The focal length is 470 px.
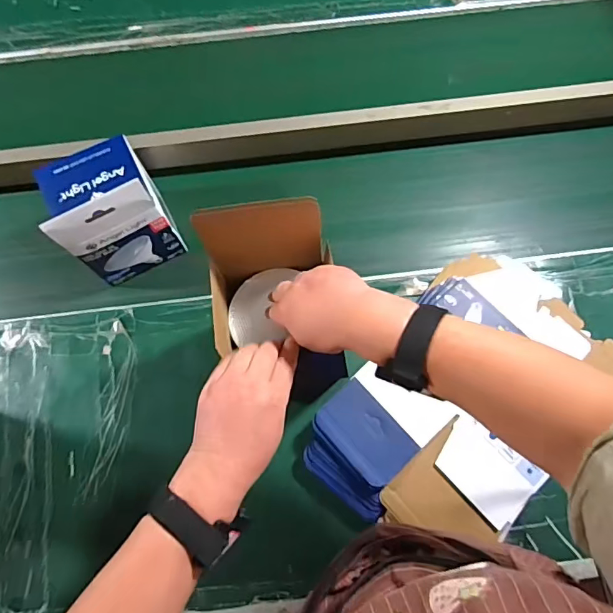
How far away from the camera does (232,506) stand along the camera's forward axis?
0.39 m

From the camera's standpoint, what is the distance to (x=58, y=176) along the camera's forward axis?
0.61 metres

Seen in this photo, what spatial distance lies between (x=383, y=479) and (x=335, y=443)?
70 millimetres

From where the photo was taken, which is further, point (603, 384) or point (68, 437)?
point (68, 437)

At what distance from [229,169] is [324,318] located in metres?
0.46

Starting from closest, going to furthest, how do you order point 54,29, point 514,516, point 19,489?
point 514,516 < point 19,489 < point 54,29

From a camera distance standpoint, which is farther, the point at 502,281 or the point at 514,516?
the point at 502,281

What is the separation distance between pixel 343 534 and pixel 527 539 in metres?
0.23

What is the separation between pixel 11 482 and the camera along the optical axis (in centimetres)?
62.6

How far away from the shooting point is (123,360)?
2.203 feet

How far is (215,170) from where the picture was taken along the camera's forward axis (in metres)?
0.76

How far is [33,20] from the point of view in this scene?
0.89m

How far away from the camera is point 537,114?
0.71 metres

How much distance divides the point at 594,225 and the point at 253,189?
57.2 centimetres

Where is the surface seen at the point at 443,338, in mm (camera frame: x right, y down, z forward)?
(104, 24, 354)

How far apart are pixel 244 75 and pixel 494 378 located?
794 mm

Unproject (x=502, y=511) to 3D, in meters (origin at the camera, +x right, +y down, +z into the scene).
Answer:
(0.245, 0.256, 0.580)

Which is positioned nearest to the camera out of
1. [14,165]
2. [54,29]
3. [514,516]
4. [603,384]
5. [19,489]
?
[603,384]

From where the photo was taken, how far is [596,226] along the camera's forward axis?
768 millimetres

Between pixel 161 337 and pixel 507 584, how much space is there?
533 millimetres

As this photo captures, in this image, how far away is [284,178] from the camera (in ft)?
2.60

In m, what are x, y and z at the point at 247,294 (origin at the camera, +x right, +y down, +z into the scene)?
(-0.069, -0.014, 0.559)

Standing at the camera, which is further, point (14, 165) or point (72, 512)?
point (14, 165)
